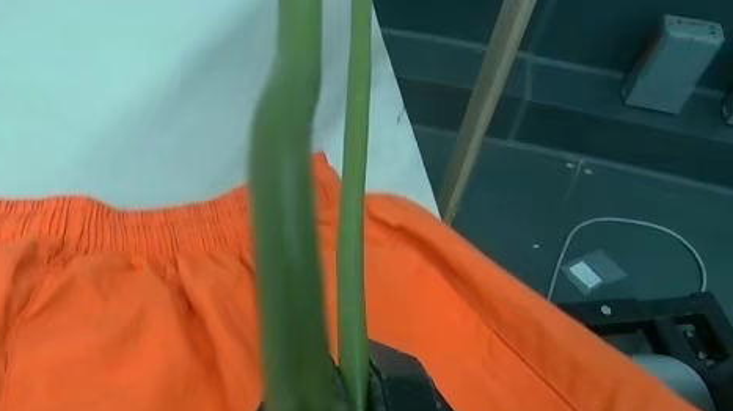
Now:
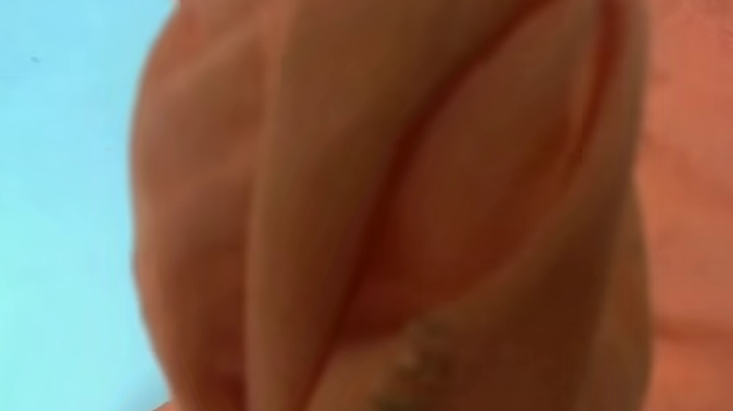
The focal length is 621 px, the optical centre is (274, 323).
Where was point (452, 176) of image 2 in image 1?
out of view
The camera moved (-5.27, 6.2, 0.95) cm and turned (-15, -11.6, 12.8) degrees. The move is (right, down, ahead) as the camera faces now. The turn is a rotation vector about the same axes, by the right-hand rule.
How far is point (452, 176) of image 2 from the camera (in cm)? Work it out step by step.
Match in image 1: out of view, so can't triangulate
Depth ≈ 9.1 cm
